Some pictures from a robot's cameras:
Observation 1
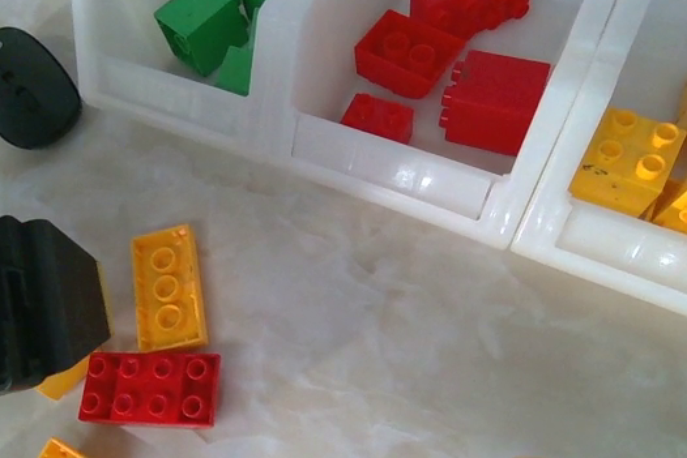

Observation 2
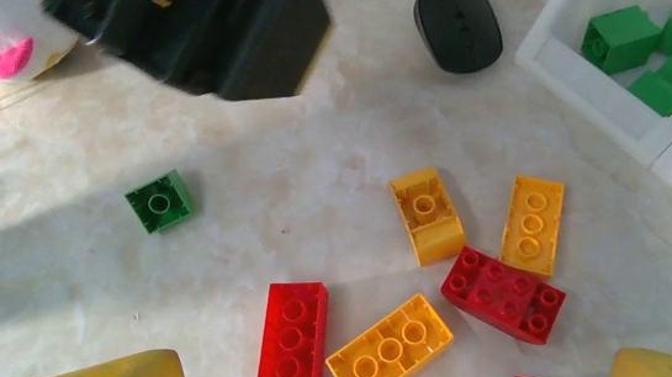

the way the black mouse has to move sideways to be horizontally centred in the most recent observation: left.
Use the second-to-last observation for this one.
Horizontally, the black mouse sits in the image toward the left.
